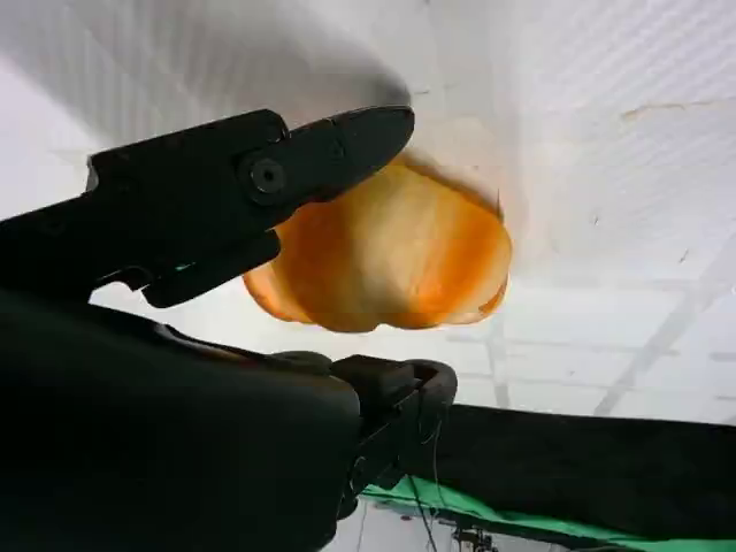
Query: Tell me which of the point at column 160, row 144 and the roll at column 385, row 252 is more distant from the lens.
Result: The roll at column 385, row 252 is the farther one.
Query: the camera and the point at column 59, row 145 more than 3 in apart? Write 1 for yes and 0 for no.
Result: 1
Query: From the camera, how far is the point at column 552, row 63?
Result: Close to 11 cm.
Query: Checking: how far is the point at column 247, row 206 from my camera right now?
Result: Looks like 8 cm.
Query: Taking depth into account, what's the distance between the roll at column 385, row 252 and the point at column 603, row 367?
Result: I'd say 23 cm.
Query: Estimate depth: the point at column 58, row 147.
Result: The point at column 58, row 147 sits about 17 cm away.
